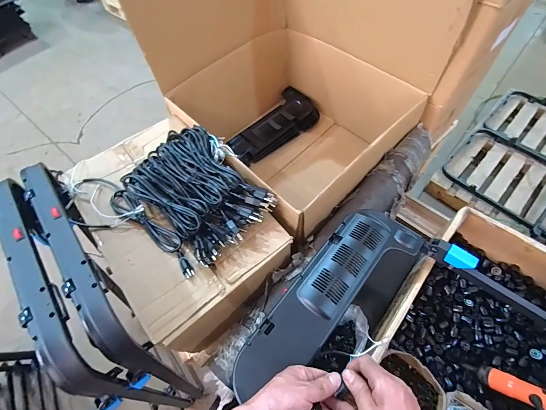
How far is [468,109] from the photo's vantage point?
6.991 ft

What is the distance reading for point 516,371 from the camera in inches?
24.35

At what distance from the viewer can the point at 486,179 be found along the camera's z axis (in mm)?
1679

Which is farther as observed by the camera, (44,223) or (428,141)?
(428,141)

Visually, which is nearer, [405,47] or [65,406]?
[405,47]

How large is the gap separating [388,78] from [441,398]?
2.777 ft

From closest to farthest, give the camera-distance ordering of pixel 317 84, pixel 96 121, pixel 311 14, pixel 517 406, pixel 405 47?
pixel 517 406, pixel 405 47, pixel 311 14, pixel 317 84, pixel 96 121

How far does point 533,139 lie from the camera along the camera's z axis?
1.82 m

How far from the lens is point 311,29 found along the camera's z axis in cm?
92.8

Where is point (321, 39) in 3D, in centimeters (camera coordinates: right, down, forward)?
(16.0, -54.6, 93.8)

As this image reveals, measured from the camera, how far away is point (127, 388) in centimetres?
56.2

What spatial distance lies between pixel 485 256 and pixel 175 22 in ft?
3.44

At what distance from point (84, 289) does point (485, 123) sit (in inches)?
91.46

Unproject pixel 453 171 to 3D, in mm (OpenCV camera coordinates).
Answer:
(1065, -200, 1679)

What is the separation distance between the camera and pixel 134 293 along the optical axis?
601 millimetres

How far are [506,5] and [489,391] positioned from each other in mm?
822

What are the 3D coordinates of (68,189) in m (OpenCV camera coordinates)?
(-0.517, -0.039, 0.717)

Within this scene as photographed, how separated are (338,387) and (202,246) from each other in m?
0.35

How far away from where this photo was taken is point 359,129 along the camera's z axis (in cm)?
104.2

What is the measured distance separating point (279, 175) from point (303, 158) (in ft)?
0.39

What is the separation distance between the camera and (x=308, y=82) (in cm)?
109.6

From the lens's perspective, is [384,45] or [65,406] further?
[65,406]

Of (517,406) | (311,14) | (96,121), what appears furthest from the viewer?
(96,121)
